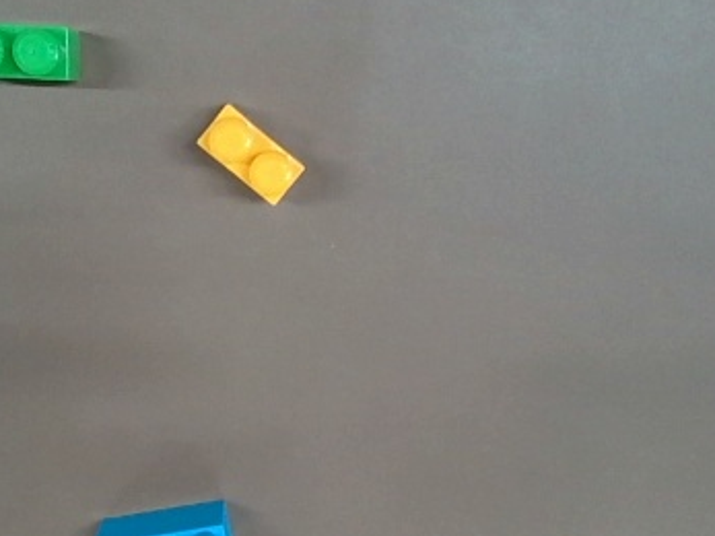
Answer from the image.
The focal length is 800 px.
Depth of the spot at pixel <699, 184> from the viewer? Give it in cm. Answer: 58 centimetres.
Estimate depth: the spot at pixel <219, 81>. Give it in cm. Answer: 52 centimetres.
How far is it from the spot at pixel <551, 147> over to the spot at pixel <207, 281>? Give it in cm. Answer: 25 centimetres.
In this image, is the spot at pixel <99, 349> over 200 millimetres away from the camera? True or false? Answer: True.
